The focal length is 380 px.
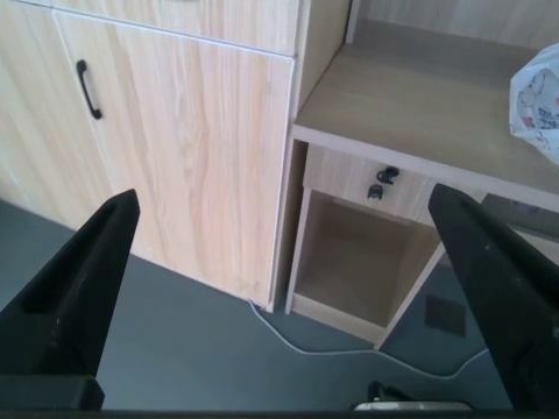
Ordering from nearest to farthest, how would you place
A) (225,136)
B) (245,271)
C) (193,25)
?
(193,25) → (225,136) → (245,271)

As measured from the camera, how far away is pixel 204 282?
105.4 cm

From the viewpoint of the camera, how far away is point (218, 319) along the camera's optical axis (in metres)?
1.06

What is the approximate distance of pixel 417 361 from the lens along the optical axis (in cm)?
102.1

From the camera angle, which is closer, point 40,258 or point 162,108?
point 162,108

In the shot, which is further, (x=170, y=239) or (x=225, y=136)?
(x=170, y=239)

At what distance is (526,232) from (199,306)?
79.7 cm

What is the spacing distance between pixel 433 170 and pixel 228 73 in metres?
0.33

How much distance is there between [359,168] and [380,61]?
0.845ft

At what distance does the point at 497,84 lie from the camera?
72.1 centimetres

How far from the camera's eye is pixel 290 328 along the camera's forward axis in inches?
41.54

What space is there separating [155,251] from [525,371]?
102.9 cm

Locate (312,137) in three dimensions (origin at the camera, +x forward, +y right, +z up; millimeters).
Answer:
(609, 50, 111)

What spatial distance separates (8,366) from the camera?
0.07 m

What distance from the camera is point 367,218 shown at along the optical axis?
46.41 inches

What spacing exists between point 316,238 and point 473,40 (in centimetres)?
59.1

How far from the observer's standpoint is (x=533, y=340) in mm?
86

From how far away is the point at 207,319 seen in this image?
1.06 meters

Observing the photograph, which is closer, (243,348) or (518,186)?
(518,186)

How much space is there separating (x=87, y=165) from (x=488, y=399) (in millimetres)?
1119

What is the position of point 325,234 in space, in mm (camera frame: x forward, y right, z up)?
(1131, 130, -75)

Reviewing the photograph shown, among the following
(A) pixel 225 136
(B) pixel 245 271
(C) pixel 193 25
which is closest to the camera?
(C) pixel 193 25

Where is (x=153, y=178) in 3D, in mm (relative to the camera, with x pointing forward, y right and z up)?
(813, -275, 66)
